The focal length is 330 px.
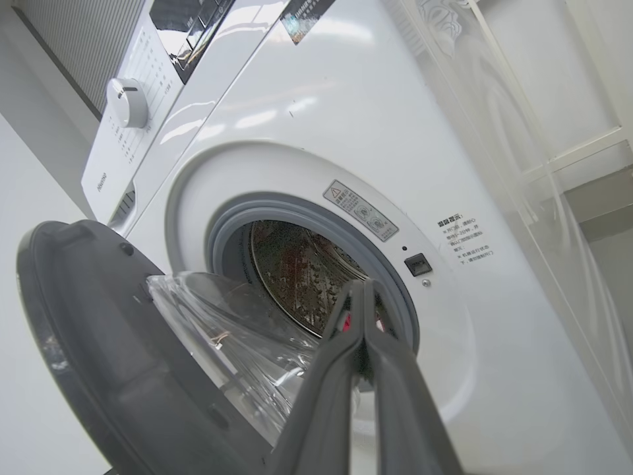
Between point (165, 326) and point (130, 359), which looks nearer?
point (130, 359)

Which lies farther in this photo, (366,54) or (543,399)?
(543,399)

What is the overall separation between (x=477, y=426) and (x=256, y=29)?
18.77 inches

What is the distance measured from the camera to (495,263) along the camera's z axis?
0.254 m

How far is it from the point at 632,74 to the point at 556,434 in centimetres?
96.7

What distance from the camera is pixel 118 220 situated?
0.556 meters

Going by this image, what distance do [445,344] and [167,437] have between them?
0.281 meters

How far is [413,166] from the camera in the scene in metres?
0.251

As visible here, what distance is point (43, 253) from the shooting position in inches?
8.51

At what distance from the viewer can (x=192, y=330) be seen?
0.252m

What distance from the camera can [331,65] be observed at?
0.248m

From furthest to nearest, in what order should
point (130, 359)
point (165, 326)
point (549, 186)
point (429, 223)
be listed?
point (549, 186) > point (429, 223) > point (165, 326) > point (130, 359)

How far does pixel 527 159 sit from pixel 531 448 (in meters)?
0.351

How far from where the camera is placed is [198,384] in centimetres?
21.0

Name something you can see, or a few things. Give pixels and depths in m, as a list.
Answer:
- control dial [126, 103]: 0.375 m
- white railing [630, 125]: 0.724 m

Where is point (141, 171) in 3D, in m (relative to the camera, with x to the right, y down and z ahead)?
(-0.229, -0.087, 0.452)

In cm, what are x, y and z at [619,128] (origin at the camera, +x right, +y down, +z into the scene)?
(78.7, -28.4, 74.1)

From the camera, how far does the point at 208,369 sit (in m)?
0.232
